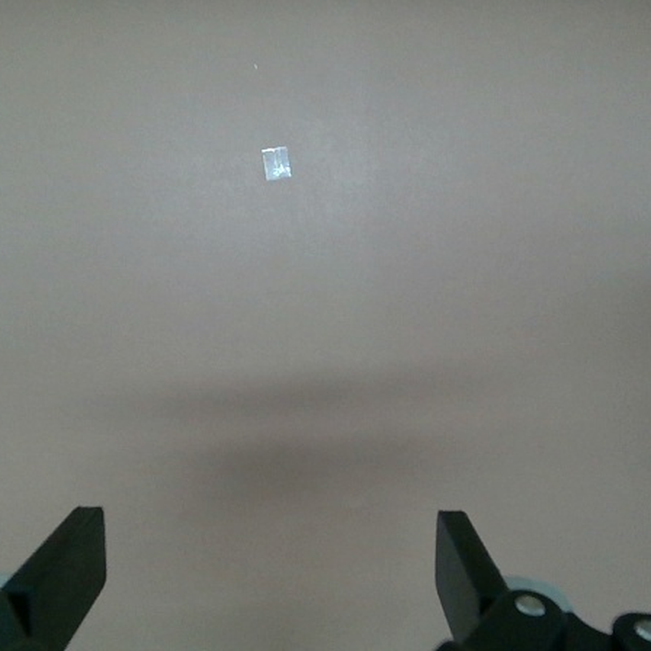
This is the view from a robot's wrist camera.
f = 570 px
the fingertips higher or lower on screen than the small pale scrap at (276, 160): lower
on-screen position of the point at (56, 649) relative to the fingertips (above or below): below
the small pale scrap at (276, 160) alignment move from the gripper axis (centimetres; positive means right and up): (-2, 17)
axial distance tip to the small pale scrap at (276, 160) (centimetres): 40
